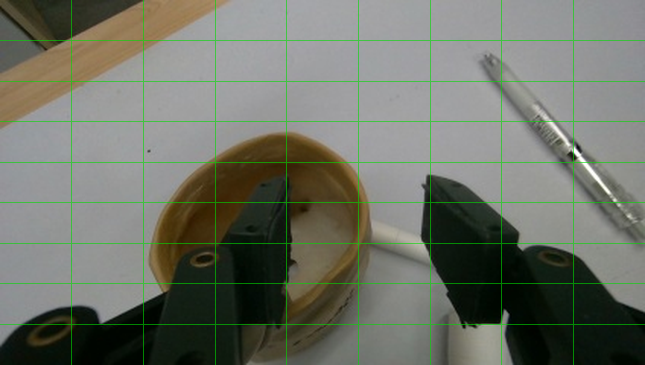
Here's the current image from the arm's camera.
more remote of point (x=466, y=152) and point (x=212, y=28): Point (x=212, y=28)
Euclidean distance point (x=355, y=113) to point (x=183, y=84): 13.3 centimetres
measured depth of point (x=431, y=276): 17.6 centimetres
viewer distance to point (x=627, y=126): 20.7 centimetres
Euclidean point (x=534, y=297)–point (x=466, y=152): 16.0 centimetres
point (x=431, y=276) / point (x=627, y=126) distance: 16.2 centimetres
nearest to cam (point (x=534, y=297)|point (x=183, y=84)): Point (x=534, y=297)
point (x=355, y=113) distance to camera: 22.7 centimetres
